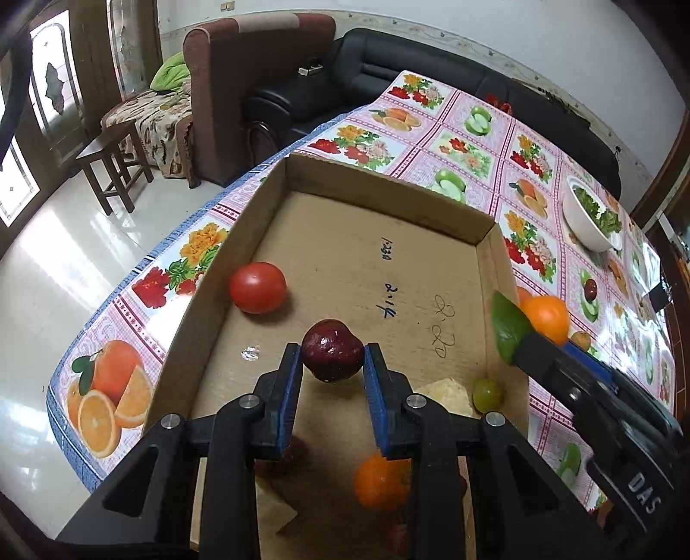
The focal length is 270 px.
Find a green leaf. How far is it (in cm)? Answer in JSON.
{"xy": [511, 325], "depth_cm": 10.3}
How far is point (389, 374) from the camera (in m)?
0.094
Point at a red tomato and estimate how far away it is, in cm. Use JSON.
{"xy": [257, 286], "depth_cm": 14.9}
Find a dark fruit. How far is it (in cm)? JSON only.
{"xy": [334, 354], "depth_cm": 11.1}
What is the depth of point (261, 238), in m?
0.202
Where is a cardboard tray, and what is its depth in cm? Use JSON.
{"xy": [324, 220], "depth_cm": 22.2}
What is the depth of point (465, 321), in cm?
19.0
